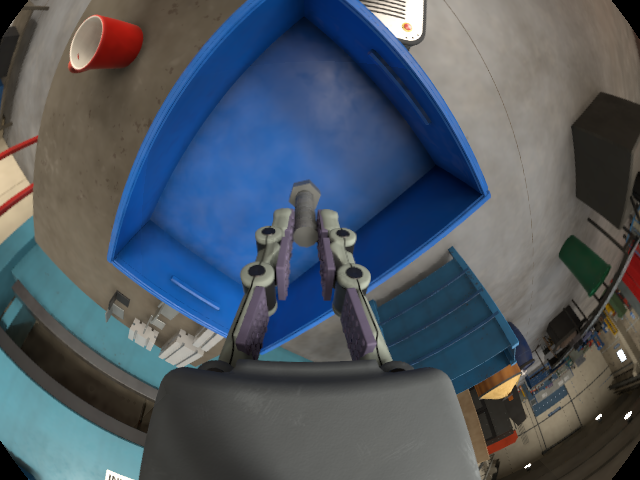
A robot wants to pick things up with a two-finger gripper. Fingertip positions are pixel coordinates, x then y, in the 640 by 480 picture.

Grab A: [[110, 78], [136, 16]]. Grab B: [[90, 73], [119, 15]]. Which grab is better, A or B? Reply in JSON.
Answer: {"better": "B", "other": "slips"}

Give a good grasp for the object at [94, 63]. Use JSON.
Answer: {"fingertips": [[91, 73], [112, 14]]}

